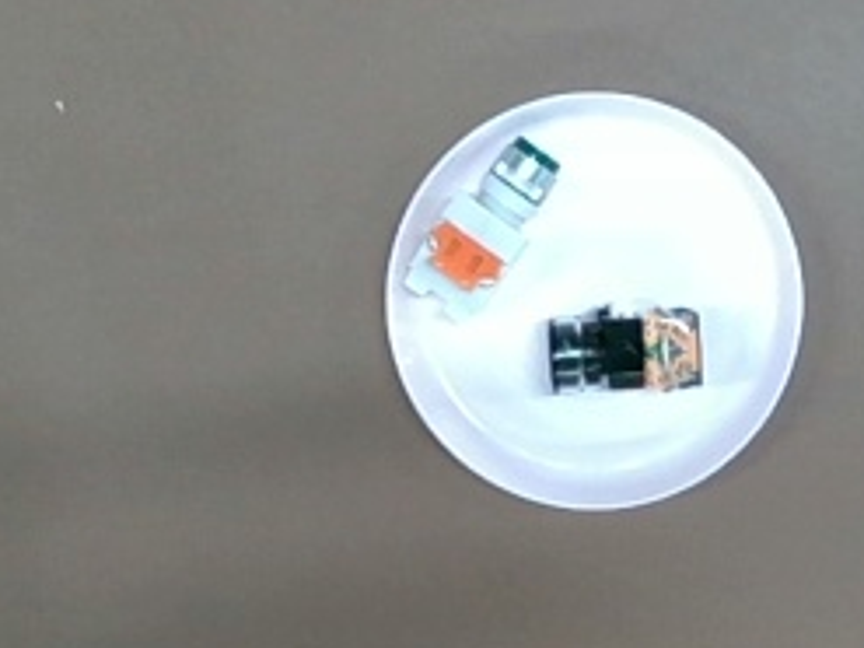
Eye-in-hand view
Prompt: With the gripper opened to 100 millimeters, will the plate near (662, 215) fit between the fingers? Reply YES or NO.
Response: NO.

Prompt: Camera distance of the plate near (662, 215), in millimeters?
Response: 611 millimeters.

